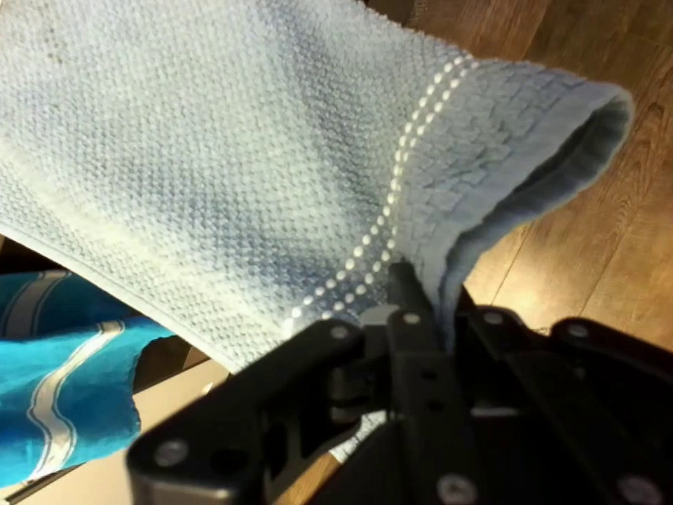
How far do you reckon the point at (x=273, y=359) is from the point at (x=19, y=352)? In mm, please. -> 342 mm
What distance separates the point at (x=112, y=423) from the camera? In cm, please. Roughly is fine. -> 52 cm
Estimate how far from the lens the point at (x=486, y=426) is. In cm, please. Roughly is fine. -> 9 cm
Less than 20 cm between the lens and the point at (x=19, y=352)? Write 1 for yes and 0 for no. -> 0
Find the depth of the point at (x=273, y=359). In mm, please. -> 111 mm
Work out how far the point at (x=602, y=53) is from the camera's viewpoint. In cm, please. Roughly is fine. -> 91 cm
